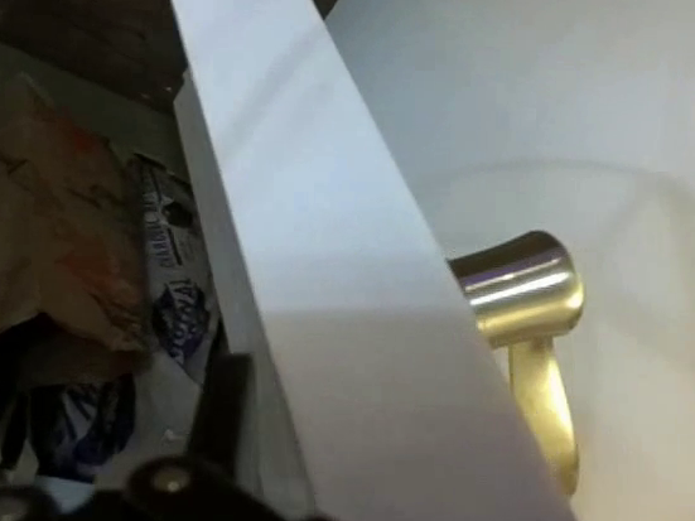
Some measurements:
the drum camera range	Not in the image
